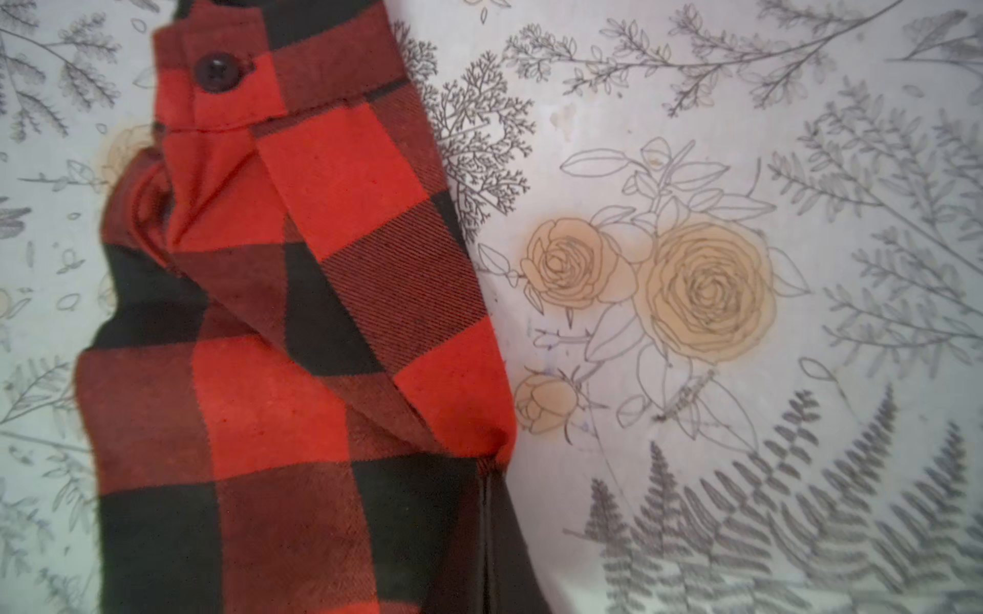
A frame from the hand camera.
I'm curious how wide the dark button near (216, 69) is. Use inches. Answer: 0.5in wide.
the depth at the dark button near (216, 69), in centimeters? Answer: Approximately 10.7cm.
